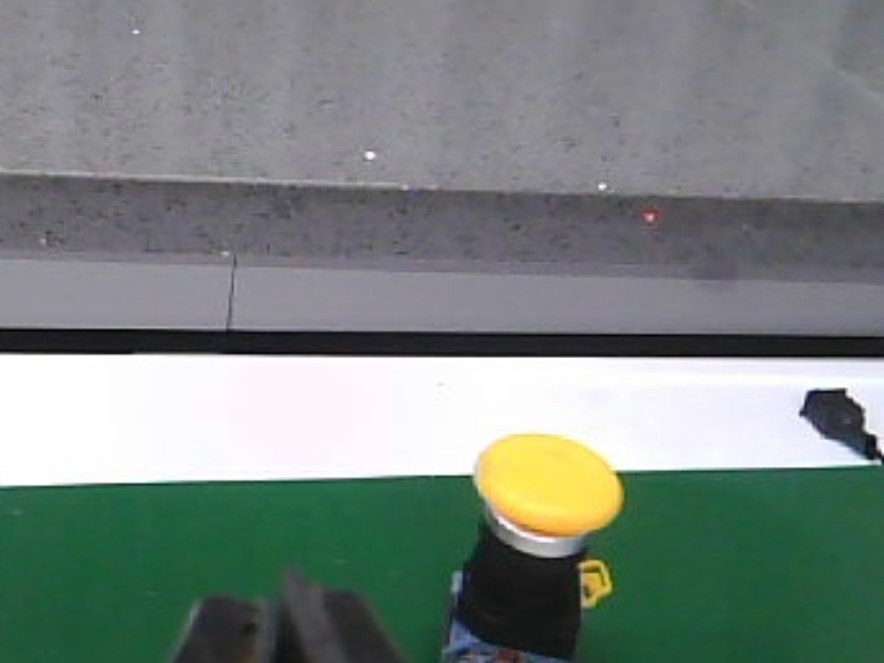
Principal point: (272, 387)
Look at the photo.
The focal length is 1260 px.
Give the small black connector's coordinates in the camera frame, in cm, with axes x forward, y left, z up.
(61.4, -27.1, -1.2)

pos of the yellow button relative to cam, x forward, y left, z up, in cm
(33.5, -7.3, -2.6)

